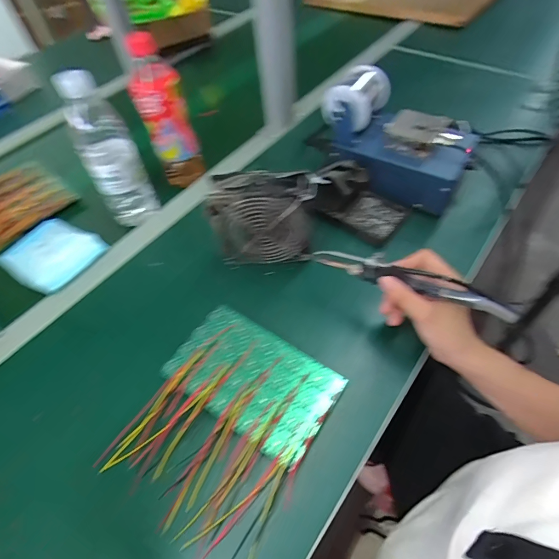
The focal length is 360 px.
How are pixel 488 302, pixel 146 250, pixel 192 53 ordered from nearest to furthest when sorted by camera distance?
pixel 488 302
pixel 146 250
pixel 192 53

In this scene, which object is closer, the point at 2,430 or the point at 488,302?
the point at 488,302

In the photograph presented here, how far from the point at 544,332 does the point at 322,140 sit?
1025mm

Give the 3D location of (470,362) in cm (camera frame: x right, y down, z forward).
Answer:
(18.9, 8.2, 35.5)

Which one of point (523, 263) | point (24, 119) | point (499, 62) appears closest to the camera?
point (499, 62)

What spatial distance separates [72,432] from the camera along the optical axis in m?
0.411

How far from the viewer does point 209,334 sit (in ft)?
1.382

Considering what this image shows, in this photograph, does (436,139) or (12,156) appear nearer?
(436,139)

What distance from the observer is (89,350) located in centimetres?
44.9

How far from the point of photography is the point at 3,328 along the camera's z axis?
1.501ft

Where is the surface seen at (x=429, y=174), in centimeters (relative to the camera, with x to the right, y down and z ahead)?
(19.6, -13.7, 46.9)

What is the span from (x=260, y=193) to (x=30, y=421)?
1.185 ft

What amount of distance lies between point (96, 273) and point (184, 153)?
8.90 inches

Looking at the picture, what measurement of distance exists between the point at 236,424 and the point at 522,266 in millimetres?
1587

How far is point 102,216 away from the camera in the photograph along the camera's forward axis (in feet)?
1.964

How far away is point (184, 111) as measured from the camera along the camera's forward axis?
519 mm

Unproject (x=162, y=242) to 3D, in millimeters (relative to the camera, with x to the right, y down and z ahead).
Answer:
(-157, -50, 480)

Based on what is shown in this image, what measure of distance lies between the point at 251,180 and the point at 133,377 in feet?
0.940

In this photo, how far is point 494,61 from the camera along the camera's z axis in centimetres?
73.0

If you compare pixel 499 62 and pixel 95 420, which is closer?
pixel 95 420

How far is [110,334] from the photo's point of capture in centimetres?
45.9

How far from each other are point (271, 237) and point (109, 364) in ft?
0.854

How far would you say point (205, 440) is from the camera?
359 millimetres
